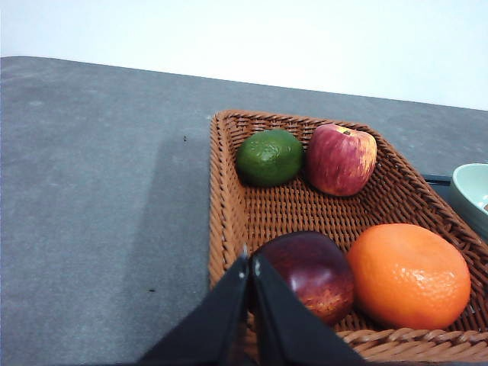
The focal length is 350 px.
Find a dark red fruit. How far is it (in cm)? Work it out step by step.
Pixel: (308, 274)
Endpoints: (283, 234), (351, 308)
Size in the image = √((351 − 283)² + (308 − 234)²) = 100 px
Physical size ≈ 5.9 cm
Distance from the camera = focal length × physical size / size in the image = 350 × 5.9 / 100 = 20.6 cm
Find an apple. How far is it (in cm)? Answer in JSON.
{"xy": [340, 158], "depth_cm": 33.4}
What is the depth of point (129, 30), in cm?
64.0
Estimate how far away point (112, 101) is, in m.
0.531
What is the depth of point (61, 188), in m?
0.335
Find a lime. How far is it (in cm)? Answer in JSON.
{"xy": [269, 157], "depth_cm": 33.6}
